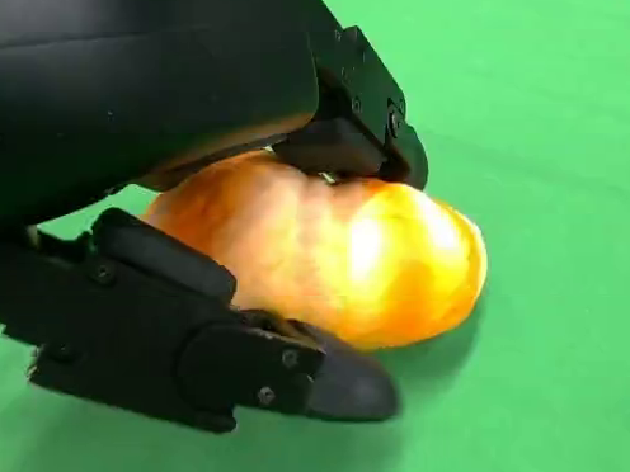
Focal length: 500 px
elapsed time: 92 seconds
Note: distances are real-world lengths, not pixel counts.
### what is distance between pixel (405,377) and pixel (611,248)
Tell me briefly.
Looks like 9.9 cm.

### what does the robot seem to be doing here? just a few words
grasping a bread-like item

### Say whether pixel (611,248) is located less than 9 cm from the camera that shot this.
No.

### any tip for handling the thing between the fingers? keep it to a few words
grip gently, don't squash it

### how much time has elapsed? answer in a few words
92 seconds

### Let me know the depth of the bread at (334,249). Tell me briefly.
Close to 12.6 cm.

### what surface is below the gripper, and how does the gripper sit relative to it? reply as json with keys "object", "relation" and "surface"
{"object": "gripper", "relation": "above", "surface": "green surface"}

